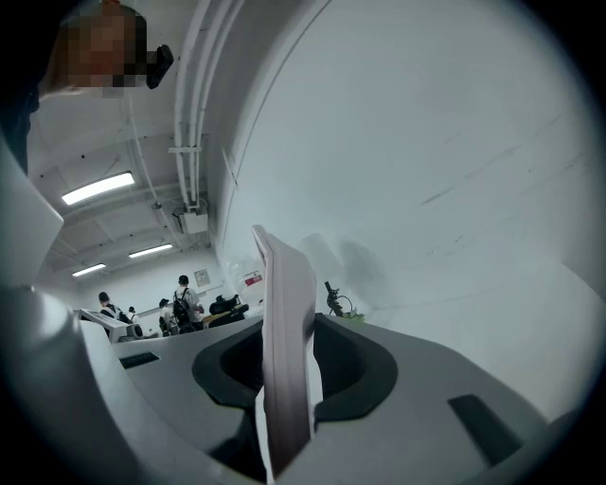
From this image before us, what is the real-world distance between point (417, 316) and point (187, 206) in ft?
11.034

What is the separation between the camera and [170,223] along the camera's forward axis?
2.634 metres

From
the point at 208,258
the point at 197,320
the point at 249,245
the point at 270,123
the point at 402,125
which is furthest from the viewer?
the point at 208,258

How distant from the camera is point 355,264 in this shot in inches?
21.93

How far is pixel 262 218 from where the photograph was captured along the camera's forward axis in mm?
1121

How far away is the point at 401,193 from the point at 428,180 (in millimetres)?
87

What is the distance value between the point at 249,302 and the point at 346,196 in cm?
122.4

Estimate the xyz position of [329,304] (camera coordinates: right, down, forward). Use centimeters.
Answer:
(10.4, 24.0, 51.8)

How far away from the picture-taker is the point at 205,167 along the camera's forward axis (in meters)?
2.554

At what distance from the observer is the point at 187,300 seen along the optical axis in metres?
2.047

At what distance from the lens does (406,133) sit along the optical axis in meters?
0.303

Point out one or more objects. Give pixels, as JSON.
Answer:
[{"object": "calculator", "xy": [281, 322]}]

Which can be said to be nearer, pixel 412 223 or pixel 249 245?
pixel 412 223

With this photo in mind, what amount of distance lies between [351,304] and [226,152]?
2151 millimetres

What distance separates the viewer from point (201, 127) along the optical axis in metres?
1.110

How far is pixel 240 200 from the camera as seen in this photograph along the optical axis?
145.1cm

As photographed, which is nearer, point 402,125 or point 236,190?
point 402,125

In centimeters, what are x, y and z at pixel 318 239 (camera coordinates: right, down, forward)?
(6.1, -1.1, 52.0)
